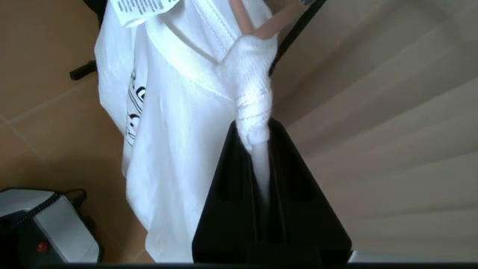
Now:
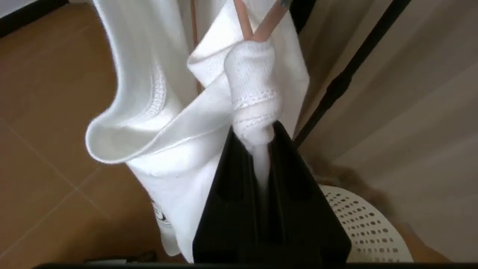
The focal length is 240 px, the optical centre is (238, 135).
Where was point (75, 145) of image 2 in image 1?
[13, 77]
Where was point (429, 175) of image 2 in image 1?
[331, 165]
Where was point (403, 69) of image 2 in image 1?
[325, 73]
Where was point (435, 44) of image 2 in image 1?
[347, 57]
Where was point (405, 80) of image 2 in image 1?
[325, 82]
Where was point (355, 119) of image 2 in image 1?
[286, 109]
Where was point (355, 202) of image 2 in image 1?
hidden
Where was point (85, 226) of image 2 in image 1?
[12, 160]
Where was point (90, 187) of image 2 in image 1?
[25, 123]
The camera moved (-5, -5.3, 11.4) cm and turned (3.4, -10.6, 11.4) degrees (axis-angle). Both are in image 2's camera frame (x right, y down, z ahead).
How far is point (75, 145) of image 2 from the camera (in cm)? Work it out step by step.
In image 1: (13, 77)
Lens distortion: too large to triangulate
Depth by eye ≈ 112.9 cm
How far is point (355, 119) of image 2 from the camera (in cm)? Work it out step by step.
In image 1: (286, 109)
Lens distortion: small
Without the rotation = (286, 109) rotated by (-3.4, 10.6, -11.4) degrees = (329, 108)
Disparity in x = 329 − 355 = -26 px
Pixels from centre = 329 − 238 = 91 px
Depth = (focal length × move right − pixels from centre × move ahead) / disparity = (240 × (-5) − 91 × 11.4) / (-26) = (-1200 − 1037.4) / (-26) = -2237.4 / (-26) = 86.1 cm
